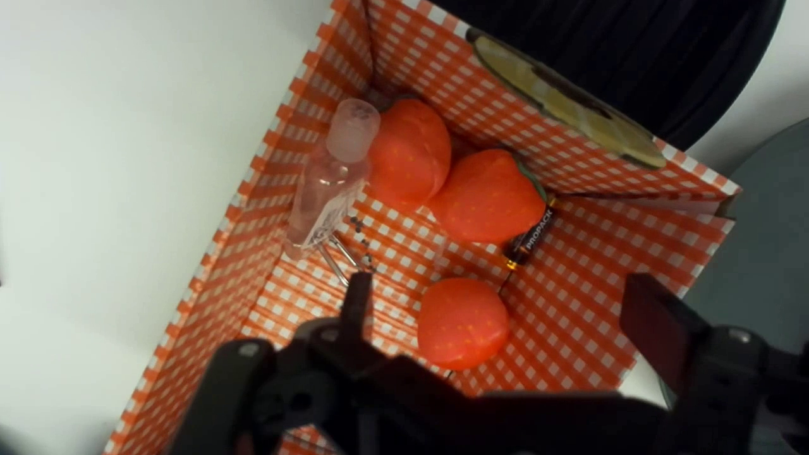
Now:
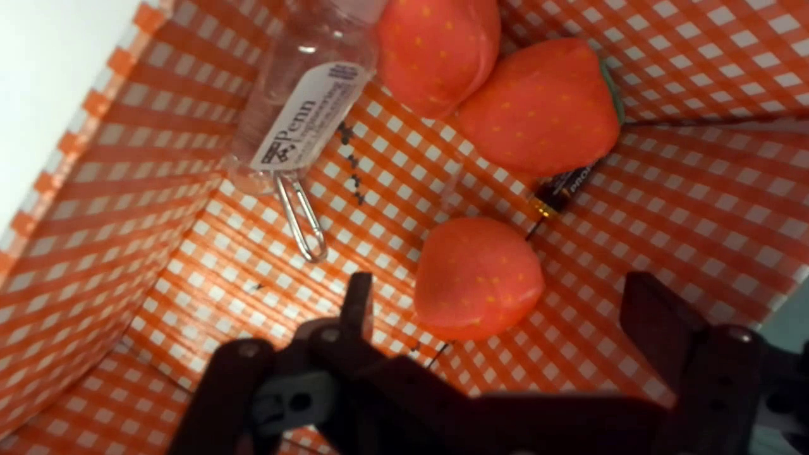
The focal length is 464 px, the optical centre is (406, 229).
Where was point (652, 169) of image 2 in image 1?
[582, 231]
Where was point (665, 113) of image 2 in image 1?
[589, 189]
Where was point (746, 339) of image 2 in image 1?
on the gripper
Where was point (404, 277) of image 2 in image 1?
[412, 323]
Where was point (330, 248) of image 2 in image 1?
hidden
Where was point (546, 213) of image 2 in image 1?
[512, 267]
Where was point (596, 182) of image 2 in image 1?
[547, 240]
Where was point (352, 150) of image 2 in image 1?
[364, 236]
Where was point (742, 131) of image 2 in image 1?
[636, 205]
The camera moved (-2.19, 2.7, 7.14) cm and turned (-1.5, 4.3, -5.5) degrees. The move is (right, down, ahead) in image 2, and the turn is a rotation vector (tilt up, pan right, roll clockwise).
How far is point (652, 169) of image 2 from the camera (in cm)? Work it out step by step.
Match in image 1: (582, 231)
Lens distortion: small
Without the rotation = (582, 231) rotated by (1.5, -4.3, 5.5) degrees = (543, 234)
Parallax in x = 543 - 652 = -109 px
Pixels from centre = 543 - 406 = 137 px
Depth = (focal length × move right - pixels from centre × move ahead) / parallax = (464 × (-2.19) - 137 × 7.14) / (-109) = (-1016.16 - 978.18) / (-109) = -1994.34 / (-109) = 18.3 cm
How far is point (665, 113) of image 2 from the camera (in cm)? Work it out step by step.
Match in image 1: (589, 189)
Lens distortion: small
Without the rotation = (589, 189) rotated by (1.5, -4.3, 5.5) degrees = (554, 194)
Parallax in x = 554 - 665 = -111 px
Pixels from centre = 554 - 406 = 148 px
Depth = (focal length × move right - pixels from centre × move ahead) / parallax = (464 × (-2.19) - 148 × 7.14) / (-111) = (-1016.16 - 1056.72) / (-111) = -2072.88 / (-111) = 18.7 cm
